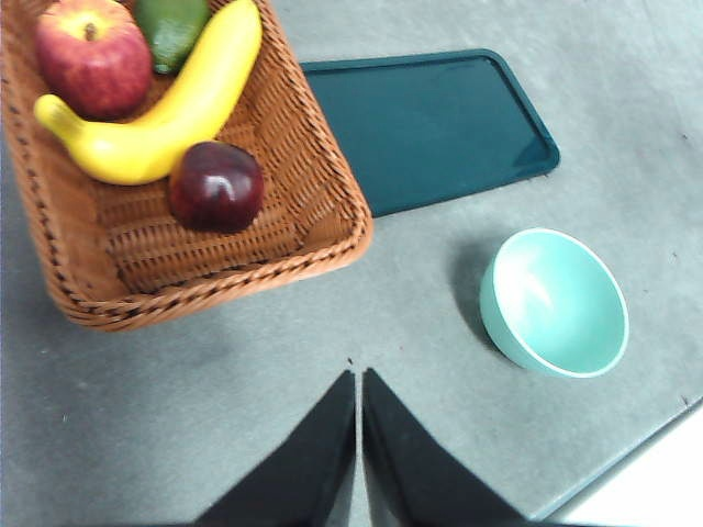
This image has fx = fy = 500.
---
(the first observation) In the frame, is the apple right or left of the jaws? Left
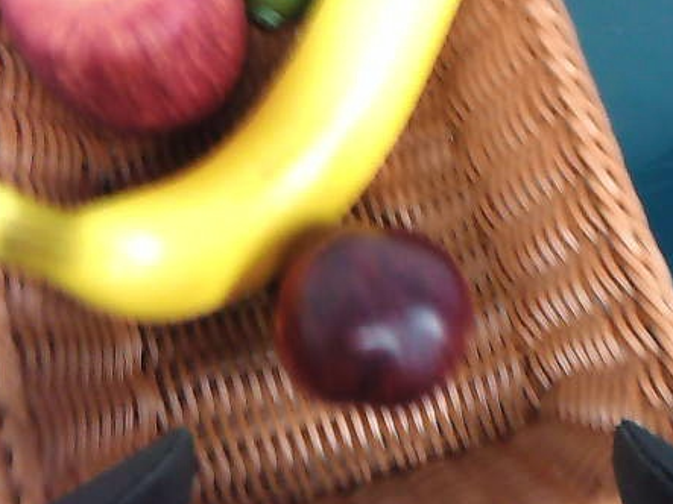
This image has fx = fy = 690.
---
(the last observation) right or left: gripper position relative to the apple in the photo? Right
